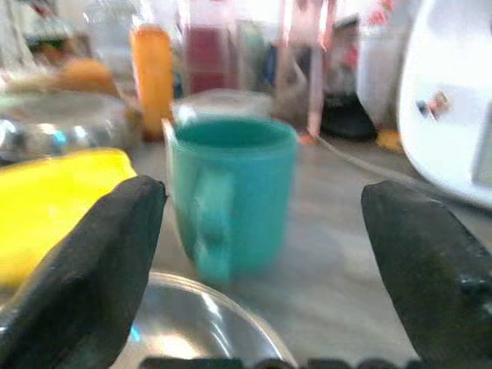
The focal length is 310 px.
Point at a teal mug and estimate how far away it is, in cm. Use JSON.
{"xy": [230, 193], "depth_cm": 14.3}
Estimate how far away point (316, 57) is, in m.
0.432
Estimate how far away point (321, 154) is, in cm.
41.1
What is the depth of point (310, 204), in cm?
29.1
